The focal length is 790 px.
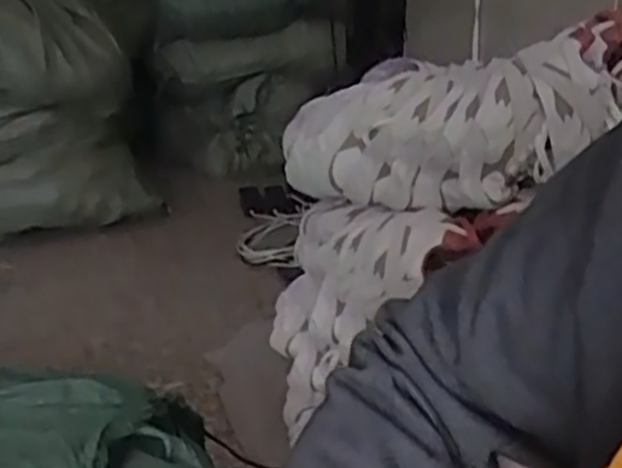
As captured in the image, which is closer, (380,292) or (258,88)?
(380,292)

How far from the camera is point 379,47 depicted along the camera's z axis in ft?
3.850

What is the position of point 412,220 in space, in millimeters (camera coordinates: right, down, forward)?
(106, -14, 817)

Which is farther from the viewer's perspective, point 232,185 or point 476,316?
point 232,185

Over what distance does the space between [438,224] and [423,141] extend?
86 millimetres

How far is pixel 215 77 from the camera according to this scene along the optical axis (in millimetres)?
1131

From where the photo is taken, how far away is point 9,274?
1.273m

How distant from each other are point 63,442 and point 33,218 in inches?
21.88

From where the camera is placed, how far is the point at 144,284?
1300 millimetres

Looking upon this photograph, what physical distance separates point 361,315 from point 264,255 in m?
0.491

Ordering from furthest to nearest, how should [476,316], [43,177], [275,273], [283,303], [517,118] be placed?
[275,273] → [43,177] → [283,303] → [517,118] → [476,316]

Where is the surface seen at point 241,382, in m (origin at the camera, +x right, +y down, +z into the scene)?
(-0.099, 0.213, 1.133)

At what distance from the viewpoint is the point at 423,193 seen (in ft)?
2.711

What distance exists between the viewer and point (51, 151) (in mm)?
1129

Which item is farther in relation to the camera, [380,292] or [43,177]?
[43,177]

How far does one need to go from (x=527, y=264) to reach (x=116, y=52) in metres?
0.761

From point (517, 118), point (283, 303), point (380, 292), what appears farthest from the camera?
point (283, 303)

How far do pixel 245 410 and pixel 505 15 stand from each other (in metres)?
0.712

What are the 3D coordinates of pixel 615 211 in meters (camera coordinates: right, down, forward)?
(0.104, -0.008, 0.265)

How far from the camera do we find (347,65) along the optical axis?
112.9cm

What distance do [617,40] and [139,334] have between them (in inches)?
34.05

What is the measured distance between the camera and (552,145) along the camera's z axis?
0.756m

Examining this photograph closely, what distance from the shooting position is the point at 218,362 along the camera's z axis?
3.788ft
